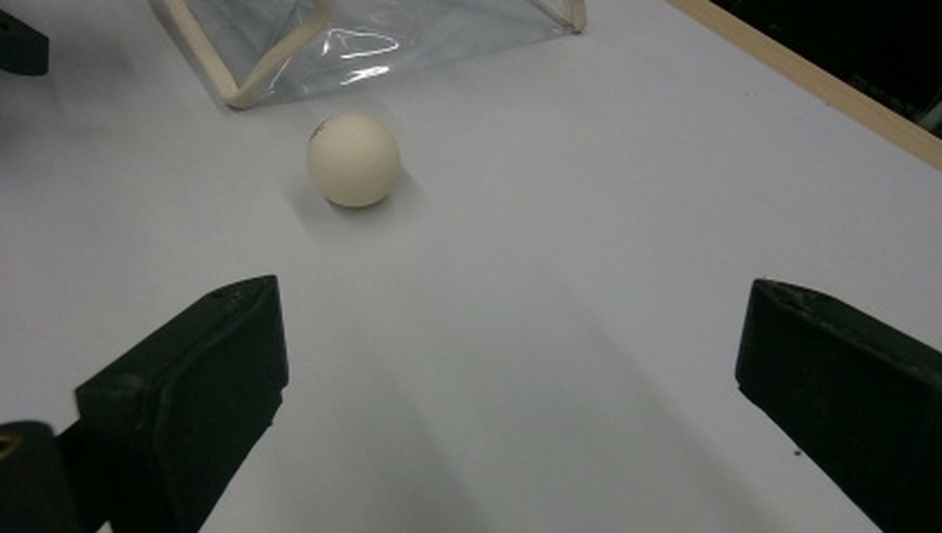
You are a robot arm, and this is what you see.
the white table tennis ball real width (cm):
3.7
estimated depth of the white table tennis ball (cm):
19.4
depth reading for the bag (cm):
23.6
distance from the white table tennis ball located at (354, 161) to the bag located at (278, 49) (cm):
9.0
